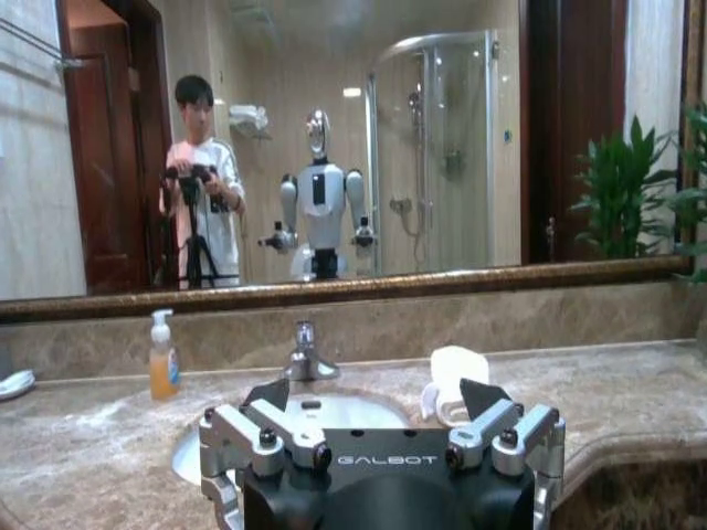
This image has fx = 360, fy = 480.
From where the camera sits, does point (234, 118) lie nearer than point (307, 401)? Return JSON. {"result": false}
Tell me how far into the scene point (56, 276) sits, measured from the camera. Report lengths in inches. Return JSON. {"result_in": 56.2}
Would point (635, 400) be more than 10 inches from the camera in this shot? Return JSON. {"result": true}
Could you tell me how far apart point (382, 335) and point (408, 142) really are? Report lengths in inches. Return JSON. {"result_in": 68.4}
What is the depth value of point (408, 142)? Report lengths in inches. Return JSON. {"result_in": 98.0}
How far does point (234, 118) sit from point (56, 276)? Report lengths in inches. Return JSON. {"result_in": 54.3}
Could you estimate how far point (382, 335) is from the camera? Report lengths in inches. Return JSON. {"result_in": 38.3}
